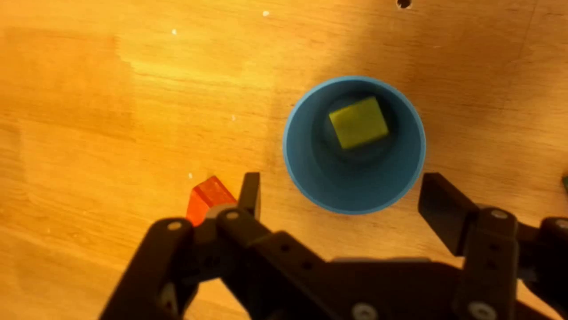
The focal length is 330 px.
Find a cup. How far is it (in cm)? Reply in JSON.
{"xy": [353, 195], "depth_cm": 21.3}
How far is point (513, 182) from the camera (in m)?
0.242
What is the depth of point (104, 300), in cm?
40.0
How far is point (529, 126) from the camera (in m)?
0.233
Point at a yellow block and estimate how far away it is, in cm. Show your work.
Pixel: (360, 123)
Endpoints: (335, 133), (382, 114)
Span in the image = √((382 - 335)² + (133 - 114)²) = 51 px
Real span ≈ 3.7 cm
Distance = focal length · real span / span in the image = 330 · 3.7 / 51 = 23.9 cm
